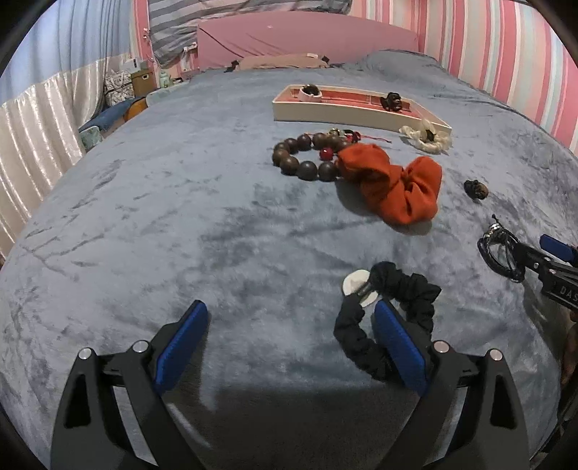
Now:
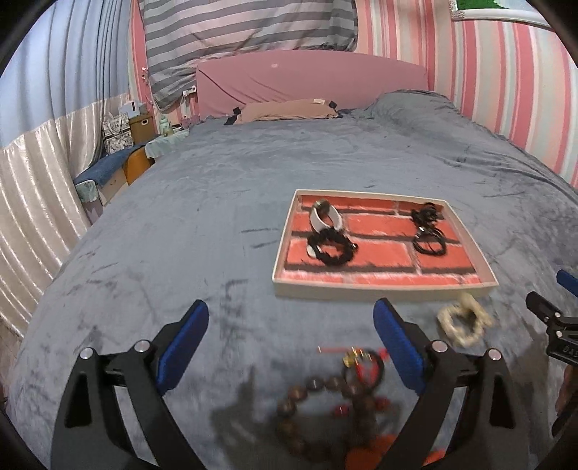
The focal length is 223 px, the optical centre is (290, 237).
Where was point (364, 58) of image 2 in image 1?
[357, 20]
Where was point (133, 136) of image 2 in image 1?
[134, 89]
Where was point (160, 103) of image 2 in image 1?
[161, 59]
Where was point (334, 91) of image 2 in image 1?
[327, 47]
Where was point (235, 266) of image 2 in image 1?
[243, 115]
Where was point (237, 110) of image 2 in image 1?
[235, 63]
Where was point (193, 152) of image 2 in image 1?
[198, 86]
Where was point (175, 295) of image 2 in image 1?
[195, 129]
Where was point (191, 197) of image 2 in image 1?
[203, 100]
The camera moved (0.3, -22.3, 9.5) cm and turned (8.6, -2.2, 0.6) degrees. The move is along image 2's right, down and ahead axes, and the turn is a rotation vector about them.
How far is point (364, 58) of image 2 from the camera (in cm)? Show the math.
Same point in image 1: (357, 20)
Lens distortion: too large to triangulate
Estimated depth: about 131.5 cm
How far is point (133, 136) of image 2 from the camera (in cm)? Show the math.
Same point in image 1: (134, 89)
Lens distortion: too large to triangulate
Estimated depth: about 141.3 cm
